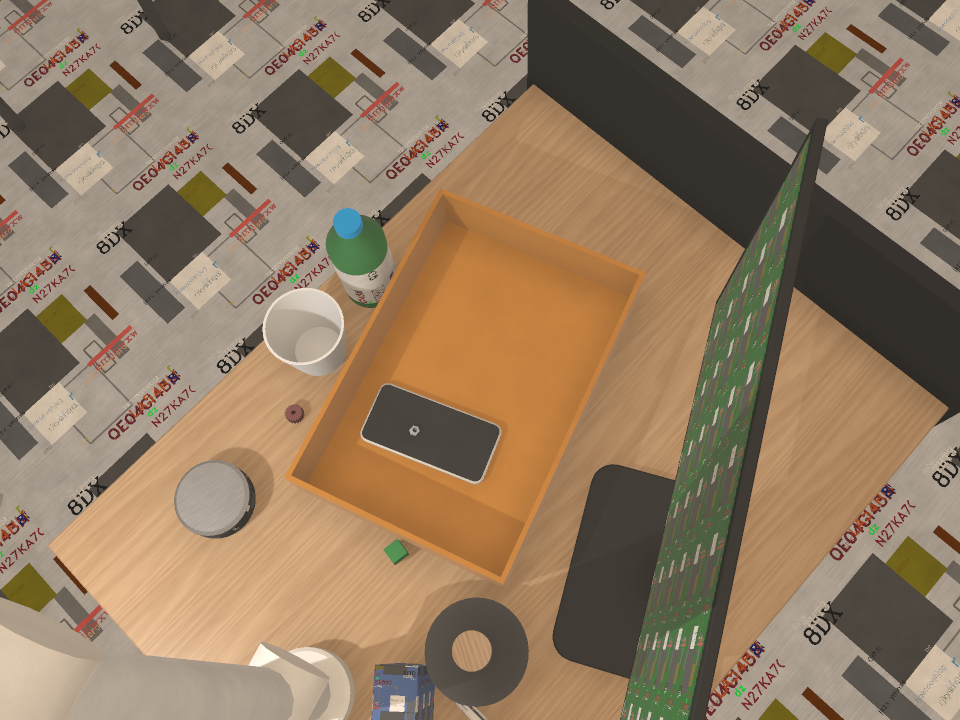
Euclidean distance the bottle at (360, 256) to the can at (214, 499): 31.6 cm
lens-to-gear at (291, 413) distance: 108.1 cm
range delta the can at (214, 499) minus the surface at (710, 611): 45.4 cm
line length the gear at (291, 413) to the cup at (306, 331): 10.4 cm
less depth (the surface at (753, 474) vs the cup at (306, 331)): the surface at (753, 474)
